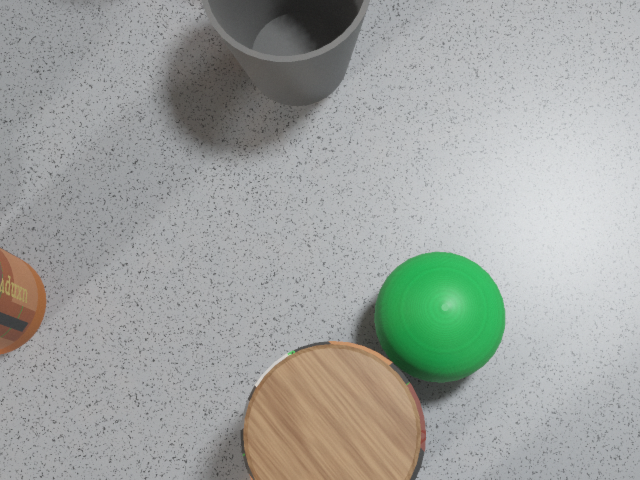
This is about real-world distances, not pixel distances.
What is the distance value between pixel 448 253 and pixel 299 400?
0.391 feet

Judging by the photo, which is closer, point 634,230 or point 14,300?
point 14,300

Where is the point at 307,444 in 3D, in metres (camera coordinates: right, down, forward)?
(-0.005, 0.088, 0.421)

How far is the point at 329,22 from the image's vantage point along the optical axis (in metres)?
0.566

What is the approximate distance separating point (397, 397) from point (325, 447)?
3.8cm

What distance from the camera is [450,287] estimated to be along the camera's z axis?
1.547 ft

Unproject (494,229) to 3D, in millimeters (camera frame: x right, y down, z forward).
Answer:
(97, -6, 543)

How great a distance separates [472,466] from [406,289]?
0.361ft

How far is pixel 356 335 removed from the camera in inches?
21.01

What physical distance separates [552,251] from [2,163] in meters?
0.316

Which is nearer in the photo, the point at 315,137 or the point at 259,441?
the point at 259,441

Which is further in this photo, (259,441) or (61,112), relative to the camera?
(61,112)

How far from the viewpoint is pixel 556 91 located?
559 millimetres

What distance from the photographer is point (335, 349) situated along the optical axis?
1.409 feet

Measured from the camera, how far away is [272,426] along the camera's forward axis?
0.423 metres

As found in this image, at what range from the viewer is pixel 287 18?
570 mm

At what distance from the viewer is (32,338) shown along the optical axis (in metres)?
0.540

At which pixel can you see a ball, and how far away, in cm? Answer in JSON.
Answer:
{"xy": [439, 317], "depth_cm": 46.8}
